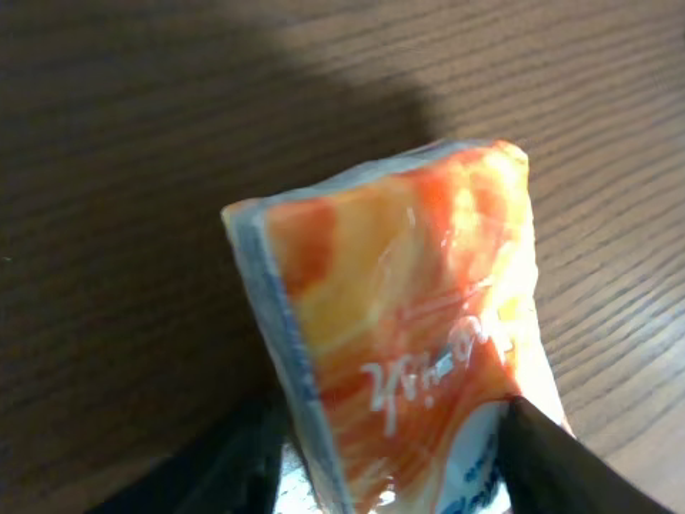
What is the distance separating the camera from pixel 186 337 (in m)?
0.091

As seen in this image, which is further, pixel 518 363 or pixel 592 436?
pixel 592 436

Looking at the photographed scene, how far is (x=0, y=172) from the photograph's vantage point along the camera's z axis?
0.263 feet

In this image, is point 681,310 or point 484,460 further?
point 681,310

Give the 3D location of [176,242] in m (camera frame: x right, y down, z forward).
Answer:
(-0.031, -0.003, 0.090)

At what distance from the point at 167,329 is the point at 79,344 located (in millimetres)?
14

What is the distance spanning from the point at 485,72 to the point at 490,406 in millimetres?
80

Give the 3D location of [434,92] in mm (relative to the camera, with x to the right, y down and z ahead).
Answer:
(22, -39, 108)

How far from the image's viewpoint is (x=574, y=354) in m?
0.128

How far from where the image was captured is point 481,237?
7.8cm

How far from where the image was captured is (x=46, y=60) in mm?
82

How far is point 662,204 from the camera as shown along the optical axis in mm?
139

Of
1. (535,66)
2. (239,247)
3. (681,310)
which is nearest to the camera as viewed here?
(239,247)

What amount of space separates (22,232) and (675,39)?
7.12 inches

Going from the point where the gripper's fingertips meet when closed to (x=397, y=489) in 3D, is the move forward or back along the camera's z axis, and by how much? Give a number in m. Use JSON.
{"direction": "back", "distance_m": 0.019}

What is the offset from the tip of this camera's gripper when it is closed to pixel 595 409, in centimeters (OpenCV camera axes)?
(6.8, 1.2, 3.7)

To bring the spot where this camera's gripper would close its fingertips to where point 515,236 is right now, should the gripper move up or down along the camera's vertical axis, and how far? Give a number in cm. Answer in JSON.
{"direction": "up", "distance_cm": 3.8}

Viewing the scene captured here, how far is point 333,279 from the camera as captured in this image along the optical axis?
68 millimetres

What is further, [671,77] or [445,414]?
[671,77]

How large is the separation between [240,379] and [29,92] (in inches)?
2.46

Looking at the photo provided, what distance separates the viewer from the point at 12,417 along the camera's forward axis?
8.2 centimetres

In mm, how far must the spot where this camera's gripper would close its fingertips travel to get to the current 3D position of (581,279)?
75

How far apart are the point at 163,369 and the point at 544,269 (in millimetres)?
96

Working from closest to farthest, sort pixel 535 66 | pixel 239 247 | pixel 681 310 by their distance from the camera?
1. pixel 239 247
2. pixel 535 66
3. pixel 681 310

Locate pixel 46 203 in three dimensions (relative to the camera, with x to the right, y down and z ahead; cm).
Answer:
(-5.0, -0.9, 8.2)

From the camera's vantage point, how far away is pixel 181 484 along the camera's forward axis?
0.200 feet

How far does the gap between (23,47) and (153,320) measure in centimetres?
5.0
